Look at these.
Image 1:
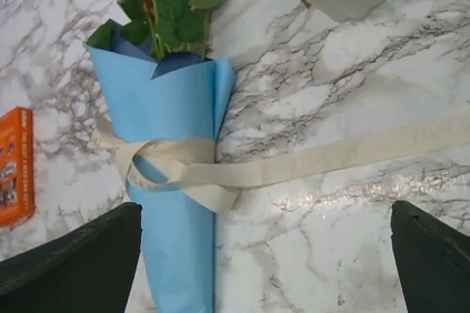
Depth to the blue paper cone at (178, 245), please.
430 mm.
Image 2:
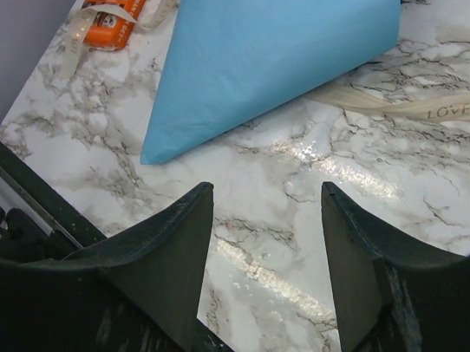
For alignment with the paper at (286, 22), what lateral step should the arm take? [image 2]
14 mm to the right.
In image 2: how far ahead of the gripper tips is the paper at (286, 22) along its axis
195 mm.
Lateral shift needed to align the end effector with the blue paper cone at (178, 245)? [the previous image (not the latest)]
95 mm to the left.
